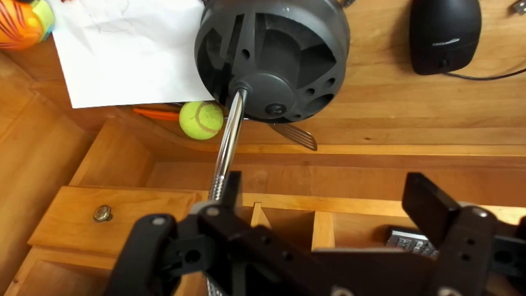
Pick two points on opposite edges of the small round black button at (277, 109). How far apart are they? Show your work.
Physical span ≈ 2.2 cm
Edge pixels: (265, 109), (286, 109)
Span in the image = 286 - 265 = 21 px
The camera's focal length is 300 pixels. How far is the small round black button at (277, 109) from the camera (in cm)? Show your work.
Depth = focal length · physical span / span in the image = 300 · 2.2 / 21 = 31.4 cm
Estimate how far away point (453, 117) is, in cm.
40.7
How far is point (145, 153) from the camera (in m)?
0.586
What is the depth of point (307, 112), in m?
0.334
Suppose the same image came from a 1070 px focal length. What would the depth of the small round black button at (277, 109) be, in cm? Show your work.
Depth = focal length · physical span / span in the image = 1070 · 2.2 / 21 = 112.1 cm
